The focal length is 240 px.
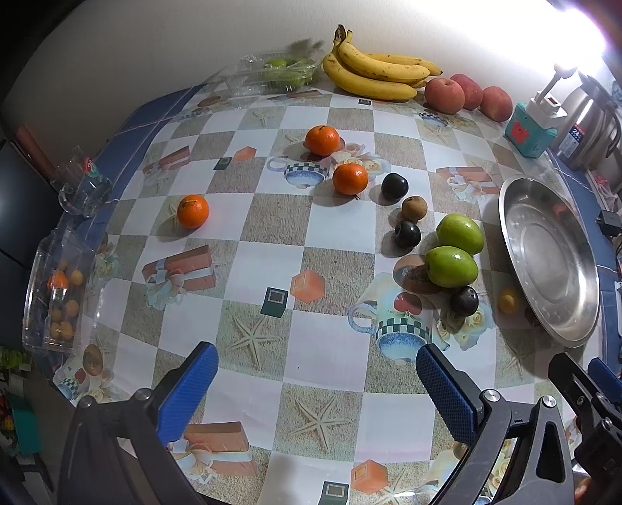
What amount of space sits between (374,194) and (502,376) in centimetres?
23.4

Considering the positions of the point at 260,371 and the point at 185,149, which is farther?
the point at 185,149

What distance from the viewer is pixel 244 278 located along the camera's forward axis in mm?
213

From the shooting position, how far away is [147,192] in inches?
10.65

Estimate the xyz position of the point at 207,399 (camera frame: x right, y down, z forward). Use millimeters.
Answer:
(-94, 111, 173)

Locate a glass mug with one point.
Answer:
[84,188]

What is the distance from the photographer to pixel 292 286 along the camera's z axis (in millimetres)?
208

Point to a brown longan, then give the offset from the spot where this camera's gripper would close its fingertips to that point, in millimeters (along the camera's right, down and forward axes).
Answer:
(414, 208), offset (96, -97, 78)

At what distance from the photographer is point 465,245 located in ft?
0.612

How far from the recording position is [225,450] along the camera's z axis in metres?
0.153

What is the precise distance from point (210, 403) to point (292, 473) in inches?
3.64

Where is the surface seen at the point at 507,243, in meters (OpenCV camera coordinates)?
(0.190, -0.030, 0.178)

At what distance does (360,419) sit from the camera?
0.538ft

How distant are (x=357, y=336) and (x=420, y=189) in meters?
0.178

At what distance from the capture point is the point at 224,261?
22.2 centimetres

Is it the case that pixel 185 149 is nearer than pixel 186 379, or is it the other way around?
pixel 186 379

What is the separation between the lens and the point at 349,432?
160 mm

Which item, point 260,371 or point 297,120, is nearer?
point 260,371

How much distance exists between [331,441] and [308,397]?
4.3cm
